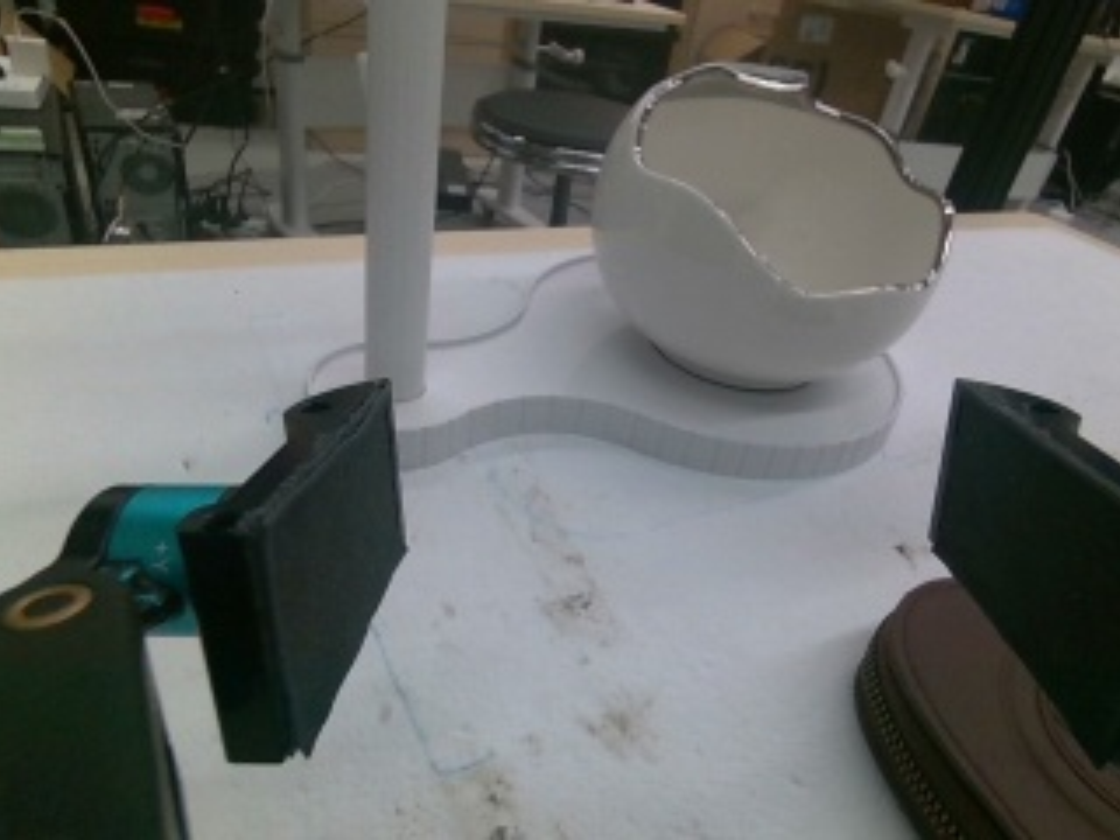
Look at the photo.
In the camera image, is the dark brown pouch at (992, 775) up or down from the white egg-shaped bowl at (775, 232)?
Down.

Compared with the white egg-shaped bowl at (775, 232), is the dark brown pouch at (992, 775) farther from the camera or closer to it?
Closer.

Is the 9 cm opening of the gripper wide enough for the white egg-shaped bowl at (775, 232)?
Nope.

